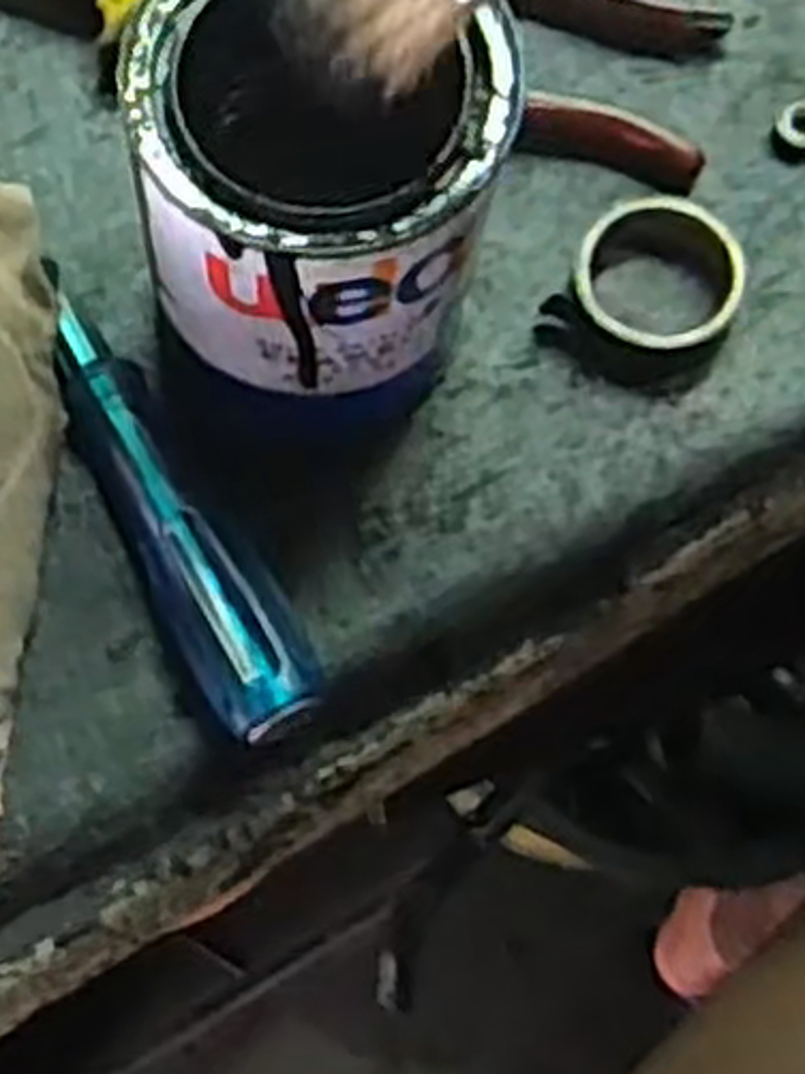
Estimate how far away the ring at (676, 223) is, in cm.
41.2
